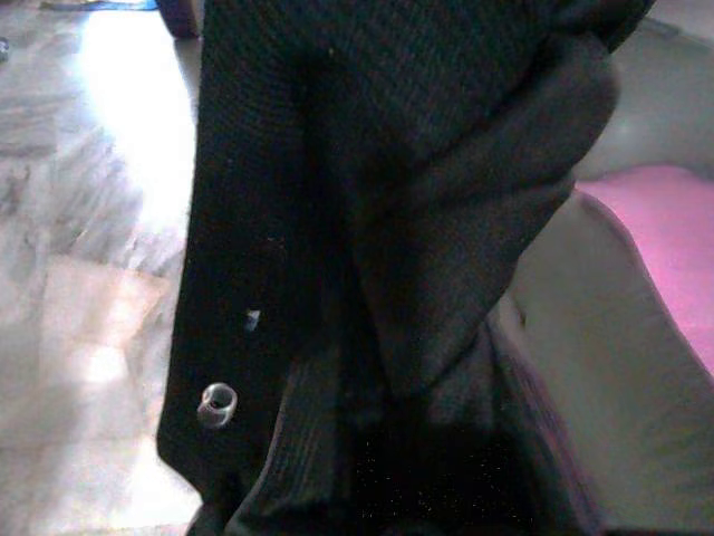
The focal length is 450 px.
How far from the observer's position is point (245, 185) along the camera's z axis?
0.229 feet

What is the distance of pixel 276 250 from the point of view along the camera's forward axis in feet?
0.254

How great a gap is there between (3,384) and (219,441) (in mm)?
1054

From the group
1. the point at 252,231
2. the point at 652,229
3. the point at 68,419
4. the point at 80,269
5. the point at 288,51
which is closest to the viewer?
the point at 288,51

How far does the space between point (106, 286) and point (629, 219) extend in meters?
1.069

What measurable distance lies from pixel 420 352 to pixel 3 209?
1548 mm

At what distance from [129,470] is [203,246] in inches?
34.84

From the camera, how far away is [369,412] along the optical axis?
2.46 inches

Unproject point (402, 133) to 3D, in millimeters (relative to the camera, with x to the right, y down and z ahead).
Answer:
(5, -16, 56)

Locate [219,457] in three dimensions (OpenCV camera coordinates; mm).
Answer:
(-32, 44, 102)

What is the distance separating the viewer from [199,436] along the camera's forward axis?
0.098 m

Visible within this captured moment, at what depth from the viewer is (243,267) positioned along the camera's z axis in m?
0.081

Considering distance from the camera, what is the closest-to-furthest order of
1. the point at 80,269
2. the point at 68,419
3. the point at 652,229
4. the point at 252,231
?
the point at 252,231 < the point at 652,229 < the point at 68,419 < the point at 80,269

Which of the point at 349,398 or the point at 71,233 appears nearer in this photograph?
the point at 349,398

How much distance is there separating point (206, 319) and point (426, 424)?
0.047m

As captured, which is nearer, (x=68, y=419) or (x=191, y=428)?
(x=191, y=428)

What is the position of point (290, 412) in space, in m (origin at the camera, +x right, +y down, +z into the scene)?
(-0.010, 0.021, 0.064)

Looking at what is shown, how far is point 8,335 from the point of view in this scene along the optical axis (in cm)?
96.4

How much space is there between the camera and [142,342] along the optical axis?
3.171 ft

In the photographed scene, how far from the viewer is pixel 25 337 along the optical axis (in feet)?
3.163

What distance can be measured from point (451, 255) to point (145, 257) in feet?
3.971

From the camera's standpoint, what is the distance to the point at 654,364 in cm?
54.3

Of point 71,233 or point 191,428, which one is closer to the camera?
point 191,428
